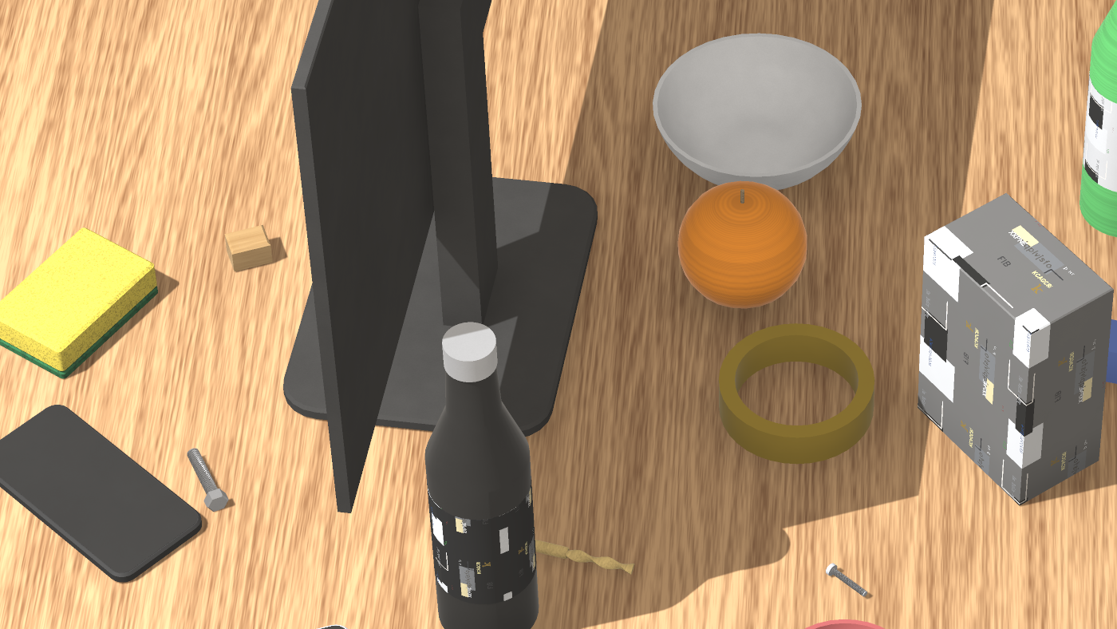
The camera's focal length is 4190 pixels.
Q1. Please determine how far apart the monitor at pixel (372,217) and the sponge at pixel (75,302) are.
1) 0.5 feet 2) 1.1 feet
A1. 2

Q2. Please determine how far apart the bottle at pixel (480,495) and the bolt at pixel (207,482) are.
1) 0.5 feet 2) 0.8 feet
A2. 2

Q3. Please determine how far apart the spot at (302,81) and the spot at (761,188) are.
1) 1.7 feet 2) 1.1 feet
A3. 1

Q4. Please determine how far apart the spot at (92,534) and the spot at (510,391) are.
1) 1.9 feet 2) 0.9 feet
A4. 2

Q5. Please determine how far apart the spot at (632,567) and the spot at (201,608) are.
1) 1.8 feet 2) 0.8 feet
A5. 2

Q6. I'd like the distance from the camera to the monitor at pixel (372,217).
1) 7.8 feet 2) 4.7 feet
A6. 1

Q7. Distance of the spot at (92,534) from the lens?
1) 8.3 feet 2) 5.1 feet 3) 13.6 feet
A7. 1

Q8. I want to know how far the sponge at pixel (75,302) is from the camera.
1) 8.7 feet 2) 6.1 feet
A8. 1

